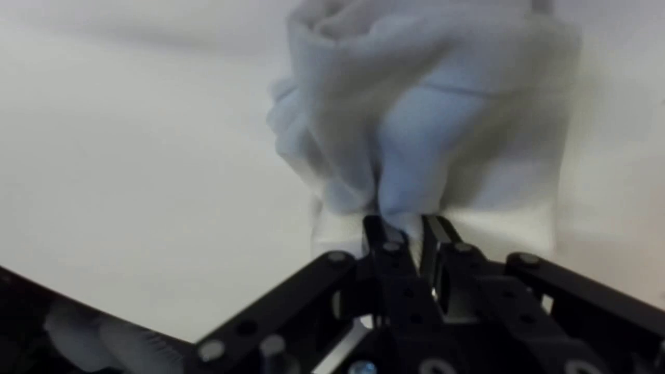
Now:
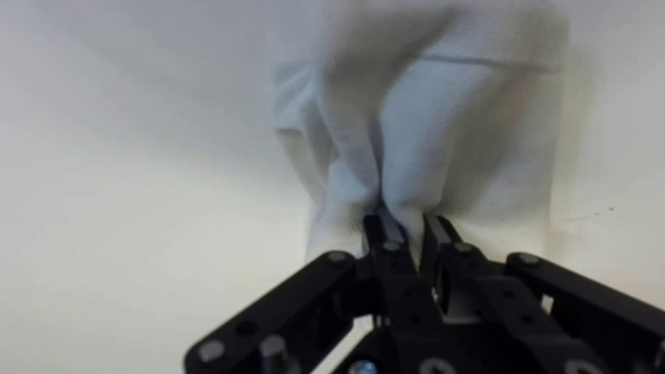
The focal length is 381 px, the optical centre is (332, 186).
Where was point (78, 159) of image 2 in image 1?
out of view
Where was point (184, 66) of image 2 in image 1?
out of view
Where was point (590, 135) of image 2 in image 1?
out of view
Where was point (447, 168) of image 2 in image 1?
moved
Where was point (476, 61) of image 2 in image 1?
moved
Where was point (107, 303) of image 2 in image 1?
[70, 117]
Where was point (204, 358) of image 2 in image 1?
on the gripper
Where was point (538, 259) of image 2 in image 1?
on the gripper
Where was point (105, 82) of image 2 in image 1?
out of view
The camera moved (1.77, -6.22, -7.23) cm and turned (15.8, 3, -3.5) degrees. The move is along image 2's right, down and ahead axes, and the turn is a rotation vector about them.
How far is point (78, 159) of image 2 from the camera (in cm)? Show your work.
Match in image 1: out of view, so can't triangulate
Estimated depth ≈ 17.9 cm
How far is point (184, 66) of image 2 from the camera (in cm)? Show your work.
Match in image 1: out of view, so can't triangulate
Estimated depth ≈ 15.7 cm
